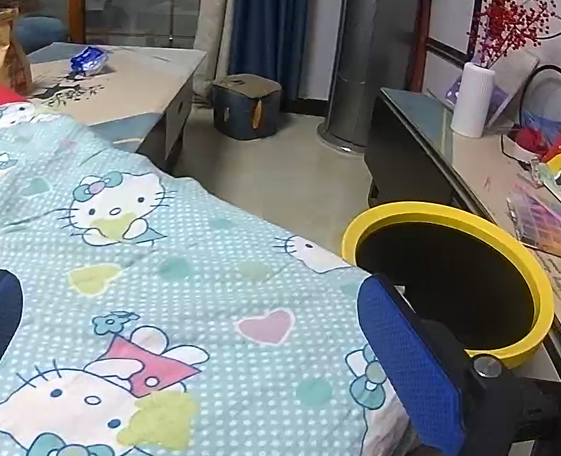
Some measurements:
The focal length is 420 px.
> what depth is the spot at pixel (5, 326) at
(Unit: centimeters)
I'd estimate 8.8 cm.
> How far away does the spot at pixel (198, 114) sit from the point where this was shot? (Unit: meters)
Somewhere near 2.089 m.
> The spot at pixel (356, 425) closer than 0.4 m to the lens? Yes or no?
Yes
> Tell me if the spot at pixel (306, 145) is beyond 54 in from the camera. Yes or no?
Yes
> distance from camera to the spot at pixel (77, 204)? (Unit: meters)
Depth: 0.330 m.
